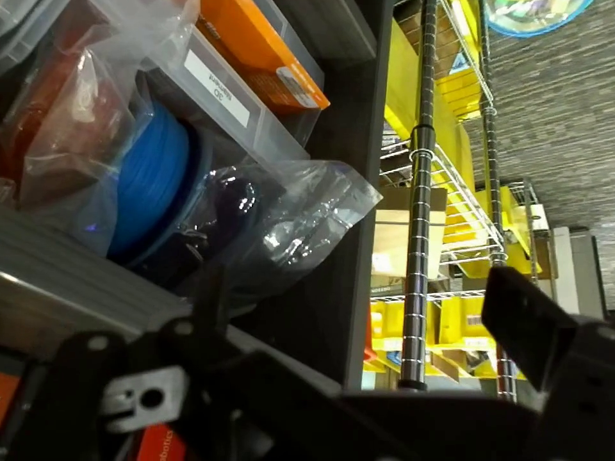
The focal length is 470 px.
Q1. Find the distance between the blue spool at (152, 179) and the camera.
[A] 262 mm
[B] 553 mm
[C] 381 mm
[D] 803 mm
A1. [C]

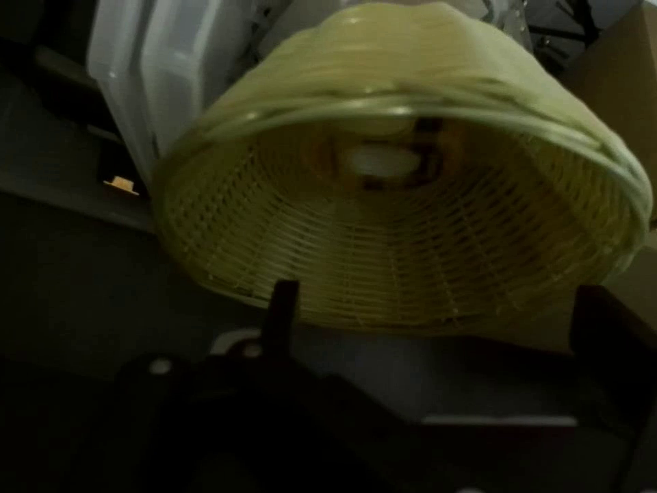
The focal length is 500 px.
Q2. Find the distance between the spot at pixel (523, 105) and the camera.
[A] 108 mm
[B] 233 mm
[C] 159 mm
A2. [A]

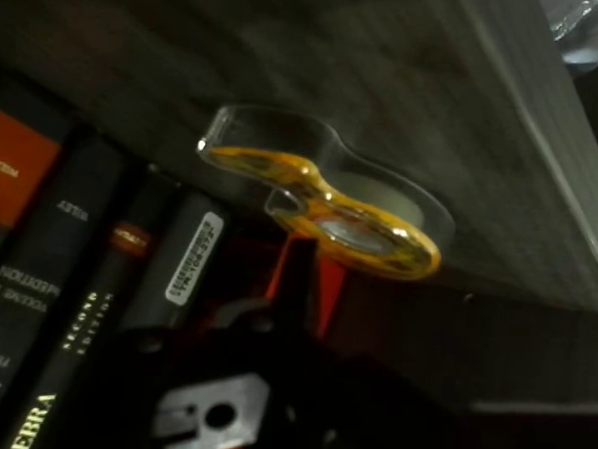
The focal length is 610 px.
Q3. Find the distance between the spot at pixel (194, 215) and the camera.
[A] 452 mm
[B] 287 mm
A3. [B]

